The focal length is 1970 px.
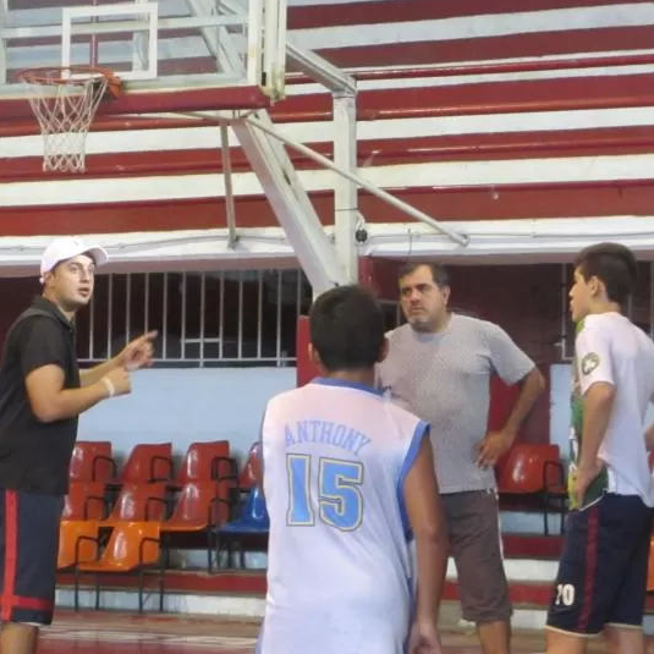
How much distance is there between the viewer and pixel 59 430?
745 cm

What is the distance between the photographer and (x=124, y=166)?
15.9m

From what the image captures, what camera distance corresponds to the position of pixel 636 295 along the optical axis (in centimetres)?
1648

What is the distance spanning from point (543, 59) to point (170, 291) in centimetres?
439

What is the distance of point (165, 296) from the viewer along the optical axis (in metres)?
18.1

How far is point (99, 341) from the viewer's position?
18.5 metres

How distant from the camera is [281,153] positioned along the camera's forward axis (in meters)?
14.0

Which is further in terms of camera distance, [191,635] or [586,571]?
[191,635]

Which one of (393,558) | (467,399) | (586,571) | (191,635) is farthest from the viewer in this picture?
(191,635)

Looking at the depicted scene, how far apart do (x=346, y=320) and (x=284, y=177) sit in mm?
9173

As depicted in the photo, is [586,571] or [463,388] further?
[463,388]

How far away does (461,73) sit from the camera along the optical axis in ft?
48.7

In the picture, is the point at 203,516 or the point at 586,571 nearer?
the point at 586,571

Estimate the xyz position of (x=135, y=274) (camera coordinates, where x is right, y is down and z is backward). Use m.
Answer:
(-1.78, -0.49, -18.25)

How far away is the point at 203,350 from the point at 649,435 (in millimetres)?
11068

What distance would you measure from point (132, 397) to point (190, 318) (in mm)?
951

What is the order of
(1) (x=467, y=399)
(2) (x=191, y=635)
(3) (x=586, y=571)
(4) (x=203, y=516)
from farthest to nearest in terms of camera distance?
(4) (x=203, y=516) → (2) (x=191, y=635) → (1) (x=467, y=399) → (3) (x=586, y=571)

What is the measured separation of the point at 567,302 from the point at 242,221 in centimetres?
304

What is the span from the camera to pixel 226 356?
17.8 metres

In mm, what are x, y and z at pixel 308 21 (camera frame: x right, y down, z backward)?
(-161, -2639, -17207)

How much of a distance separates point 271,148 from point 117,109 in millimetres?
1466

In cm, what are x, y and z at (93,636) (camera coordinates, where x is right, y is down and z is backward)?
(-156, 206, -1304)

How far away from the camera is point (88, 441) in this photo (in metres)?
17.9
